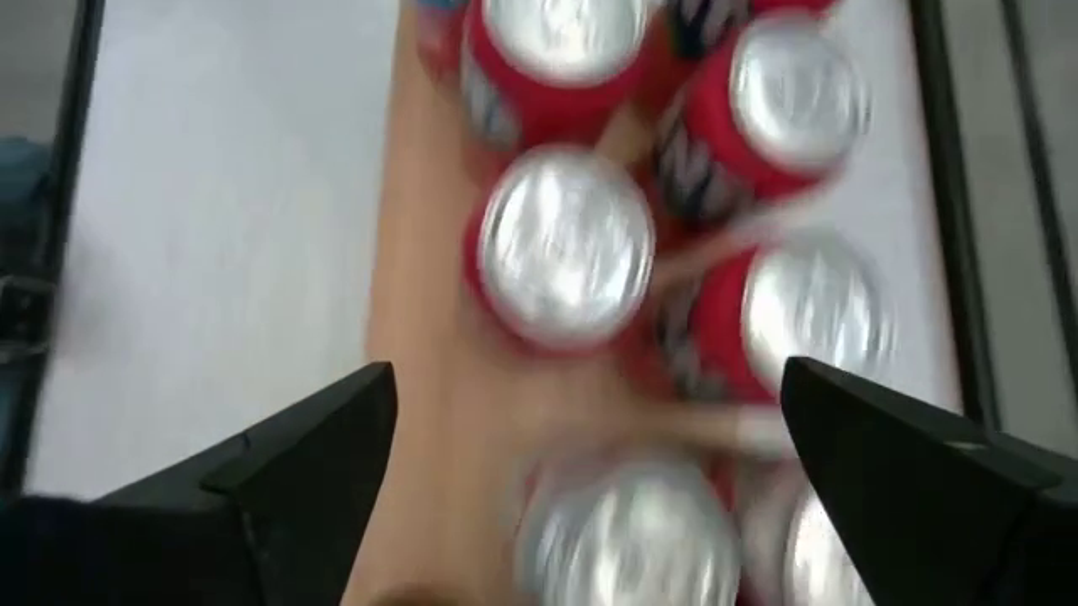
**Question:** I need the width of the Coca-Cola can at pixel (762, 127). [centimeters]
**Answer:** 5.6

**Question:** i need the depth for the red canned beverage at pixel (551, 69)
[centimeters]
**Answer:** 18.0

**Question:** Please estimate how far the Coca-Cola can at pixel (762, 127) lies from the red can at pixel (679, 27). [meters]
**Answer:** 0.055

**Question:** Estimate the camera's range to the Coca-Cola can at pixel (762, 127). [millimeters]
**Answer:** 182

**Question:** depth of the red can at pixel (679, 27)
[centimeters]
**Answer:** 20.4

